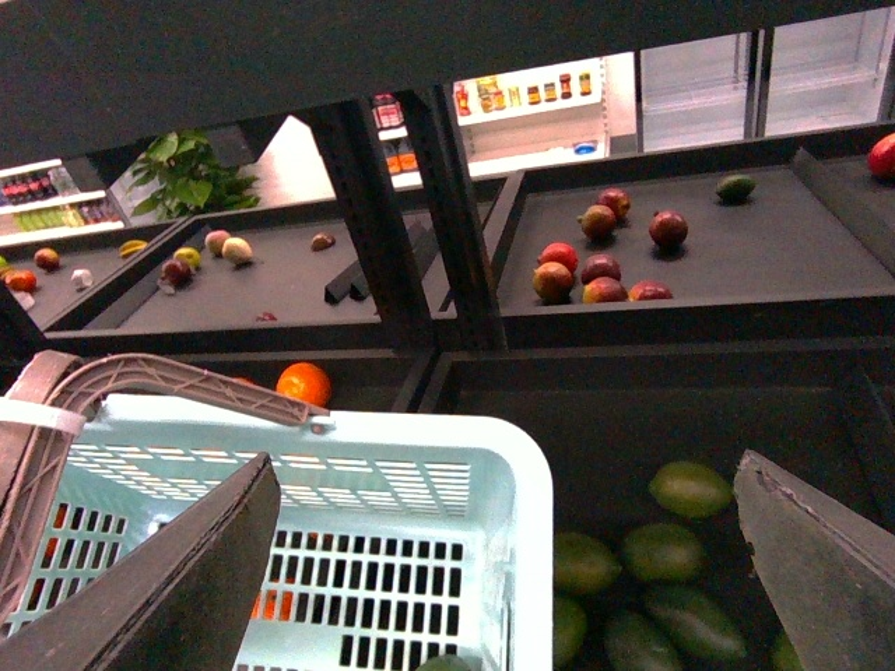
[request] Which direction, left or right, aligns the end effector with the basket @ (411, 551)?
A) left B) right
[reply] A
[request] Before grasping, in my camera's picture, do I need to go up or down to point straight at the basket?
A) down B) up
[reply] A
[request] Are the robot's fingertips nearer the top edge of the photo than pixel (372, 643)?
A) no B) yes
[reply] B
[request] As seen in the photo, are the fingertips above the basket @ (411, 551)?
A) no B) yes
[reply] B
